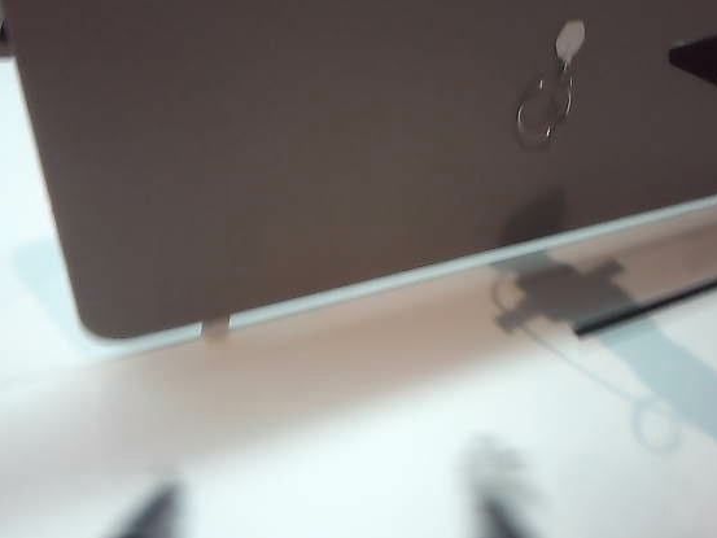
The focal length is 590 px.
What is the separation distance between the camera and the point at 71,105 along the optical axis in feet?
1.104

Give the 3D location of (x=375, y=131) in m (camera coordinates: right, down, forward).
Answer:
(0.013, -0.104, 0.446)

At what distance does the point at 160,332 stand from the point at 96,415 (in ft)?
0.246

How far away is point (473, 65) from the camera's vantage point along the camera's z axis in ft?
1.487

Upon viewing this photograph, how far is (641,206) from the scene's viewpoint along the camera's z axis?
705 mm

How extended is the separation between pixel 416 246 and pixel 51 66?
1.087 feet

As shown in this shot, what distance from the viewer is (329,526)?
1.293 ft

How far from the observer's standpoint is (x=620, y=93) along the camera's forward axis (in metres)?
0.557

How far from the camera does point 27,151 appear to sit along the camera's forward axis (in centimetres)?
73.4

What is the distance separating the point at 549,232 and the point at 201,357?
39.0 centimetres

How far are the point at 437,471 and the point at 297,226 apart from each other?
216 mm

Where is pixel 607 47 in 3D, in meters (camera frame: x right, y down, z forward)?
(0.218, -0.195, 0.511)

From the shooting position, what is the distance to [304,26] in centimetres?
37.0

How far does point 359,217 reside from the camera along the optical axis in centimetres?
49.4

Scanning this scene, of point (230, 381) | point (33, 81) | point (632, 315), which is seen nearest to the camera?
point (33, 81)

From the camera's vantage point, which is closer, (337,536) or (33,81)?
(33,81)

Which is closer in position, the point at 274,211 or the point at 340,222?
the point at 274,211

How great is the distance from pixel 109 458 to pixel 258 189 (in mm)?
214

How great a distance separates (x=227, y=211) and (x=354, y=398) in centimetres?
18.1

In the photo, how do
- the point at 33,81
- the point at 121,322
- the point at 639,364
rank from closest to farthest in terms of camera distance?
the point at 33,81, the point at 121,322, the point at 639,364

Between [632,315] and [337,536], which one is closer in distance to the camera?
[337,536]

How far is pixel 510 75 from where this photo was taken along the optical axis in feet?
1.564

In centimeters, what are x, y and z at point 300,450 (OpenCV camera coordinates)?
(-4.3, 13.4, 43.8)
